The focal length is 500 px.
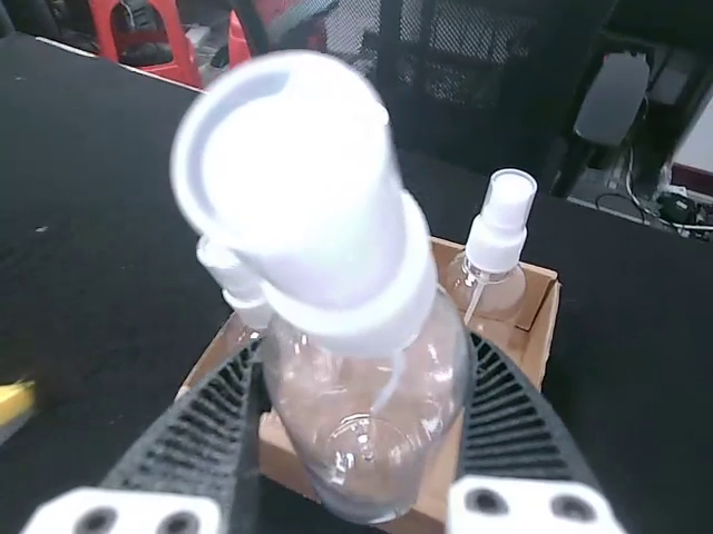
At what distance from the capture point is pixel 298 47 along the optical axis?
63.3 cm

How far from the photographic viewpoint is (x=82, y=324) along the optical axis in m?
0.314

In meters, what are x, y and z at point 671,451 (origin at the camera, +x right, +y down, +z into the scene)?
(0.166, 0.098, 0.261)

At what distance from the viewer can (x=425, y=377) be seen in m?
0.101

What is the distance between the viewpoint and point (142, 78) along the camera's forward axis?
0.506 metres

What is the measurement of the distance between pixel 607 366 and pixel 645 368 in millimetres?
21

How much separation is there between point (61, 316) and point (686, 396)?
1.218 ft

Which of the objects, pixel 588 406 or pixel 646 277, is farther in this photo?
pixel 646 277

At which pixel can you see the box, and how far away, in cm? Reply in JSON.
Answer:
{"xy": [537, 304], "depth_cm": 29.3}

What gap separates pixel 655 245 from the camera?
0.355 metres

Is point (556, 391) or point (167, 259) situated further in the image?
point (167, 259)

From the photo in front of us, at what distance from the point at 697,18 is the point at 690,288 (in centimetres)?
142.5

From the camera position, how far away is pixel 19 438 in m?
0.267

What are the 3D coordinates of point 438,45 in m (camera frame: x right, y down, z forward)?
(0.098, -0.240, 0.560)

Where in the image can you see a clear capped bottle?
(362, 435)

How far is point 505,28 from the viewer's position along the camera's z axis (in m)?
0.516

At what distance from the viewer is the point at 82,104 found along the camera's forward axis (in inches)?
18.78

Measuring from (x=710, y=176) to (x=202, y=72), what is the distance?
5.164 ft

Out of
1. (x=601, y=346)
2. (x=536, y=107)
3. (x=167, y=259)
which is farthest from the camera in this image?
(x=536, y=107)
